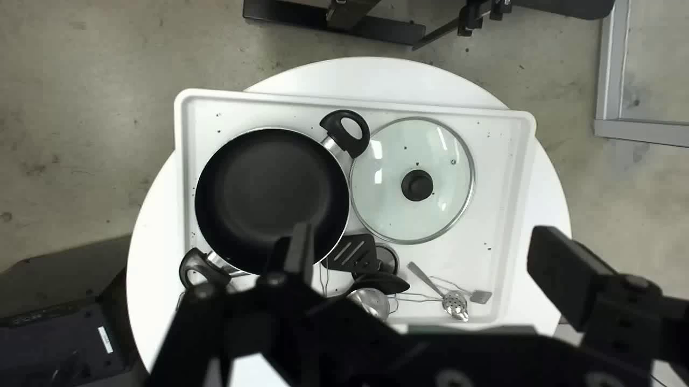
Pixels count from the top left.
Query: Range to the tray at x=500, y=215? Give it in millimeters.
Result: 805 millimeters.
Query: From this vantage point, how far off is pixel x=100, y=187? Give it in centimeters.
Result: 147 centimeters.
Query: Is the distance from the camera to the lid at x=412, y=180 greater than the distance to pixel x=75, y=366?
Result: No.
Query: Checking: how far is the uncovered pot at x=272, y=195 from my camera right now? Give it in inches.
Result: 29 inches.
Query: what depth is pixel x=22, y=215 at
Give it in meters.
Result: 1.47 meters.
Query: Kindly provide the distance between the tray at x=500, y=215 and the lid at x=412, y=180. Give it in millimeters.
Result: 211 millimeters.
